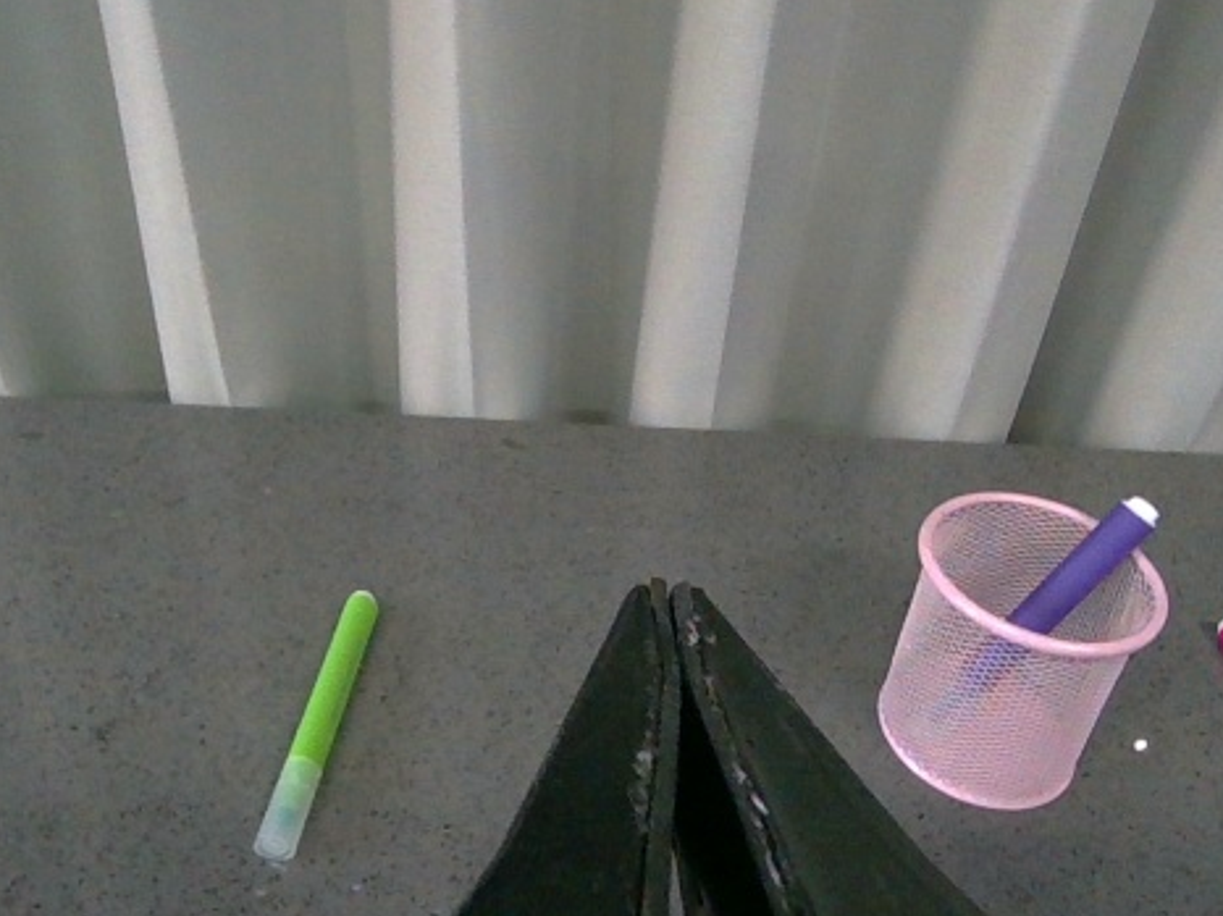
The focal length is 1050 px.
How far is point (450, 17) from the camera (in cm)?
50.9
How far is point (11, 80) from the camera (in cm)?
57.5
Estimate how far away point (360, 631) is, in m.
0.470
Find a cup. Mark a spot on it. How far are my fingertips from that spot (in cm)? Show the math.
Where the fingertips would meet: pixel (647, 627), depth: about 10.2 cm
Cup: pixel (990, 704), depth: about 38.9 cm
Ahead = object depth - fingertip depth = 38.9 - 10.2 = 28.7 cm
Right of the fingertips: about 15.3 cm
Down from the fingertips: about 9.0 cm
Total distance = sqrt(ahead^2 + right^2 + down^2) = sqrt(28.7^2 + 15.3^2 + 9.0^2) = 33.7 cm
